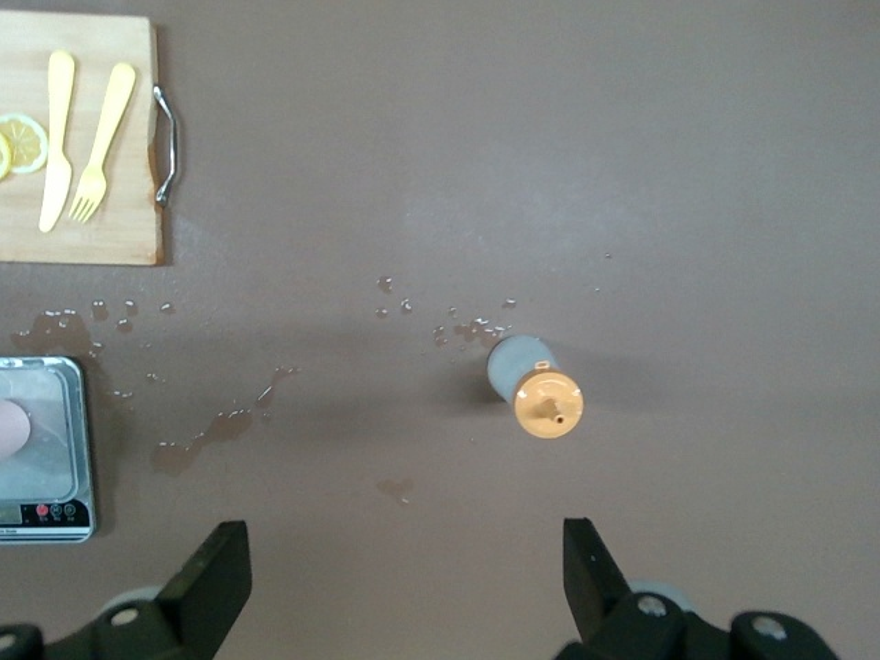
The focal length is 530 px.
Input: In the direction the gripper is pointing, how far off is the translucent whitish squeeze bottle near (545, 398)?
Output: 9.8 in.
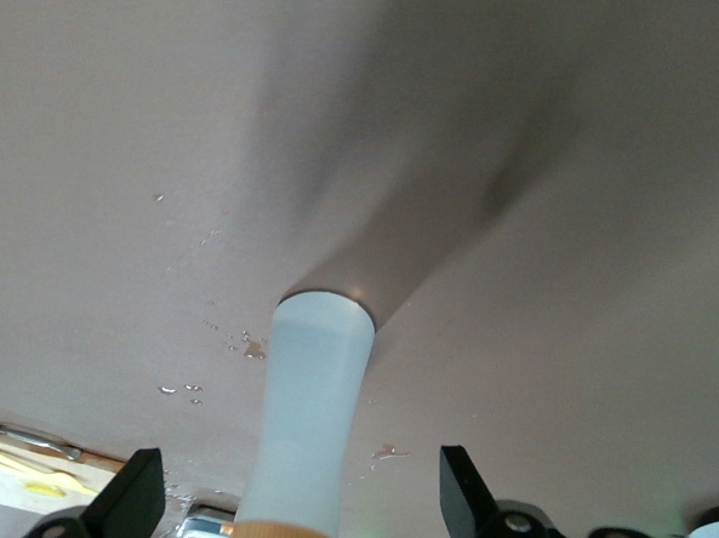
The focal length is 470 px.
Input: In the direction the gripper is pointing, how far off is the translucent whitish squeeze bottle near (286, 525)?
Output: 1.9 in.
